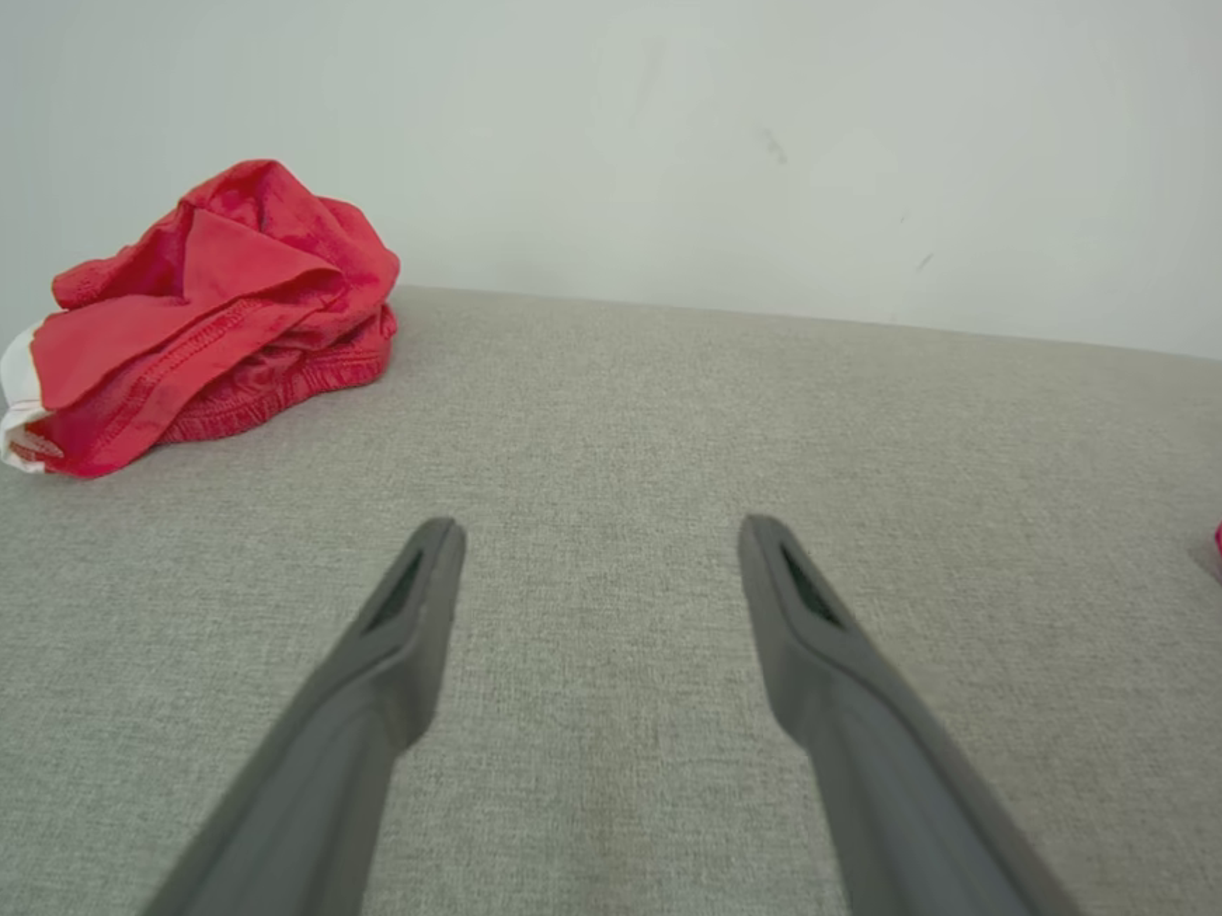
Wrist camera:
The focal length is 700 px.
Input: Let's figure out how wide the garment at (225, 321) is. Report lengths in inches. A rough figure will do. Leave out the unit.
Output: 6
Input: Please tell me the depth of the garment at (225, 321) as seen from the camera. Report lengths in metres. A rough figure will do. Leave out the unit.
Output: 0.27
